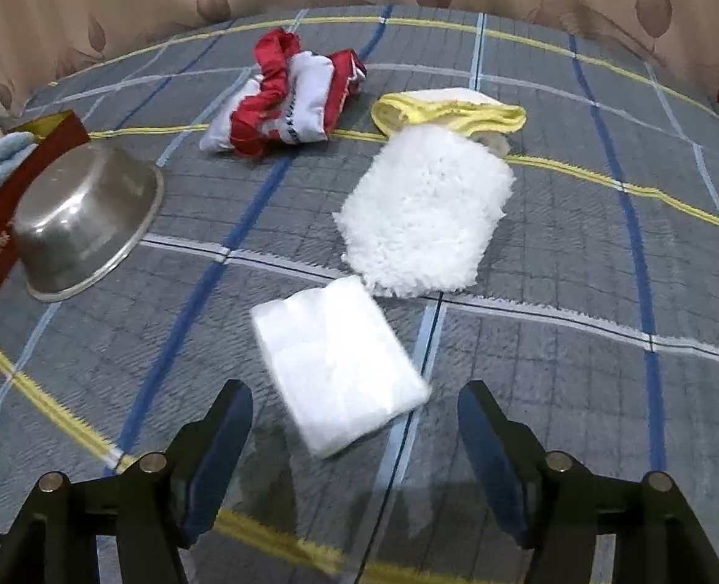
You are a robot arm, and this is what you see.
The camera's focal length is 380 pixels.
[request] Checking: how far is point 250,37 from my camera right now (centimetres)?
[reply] 35.5
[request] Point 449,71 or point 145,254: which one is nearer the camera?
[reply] point 145,254
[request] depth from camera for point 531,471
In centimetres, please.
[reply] 7.0
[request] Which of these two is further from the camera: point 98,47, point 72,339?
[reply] point 98,47
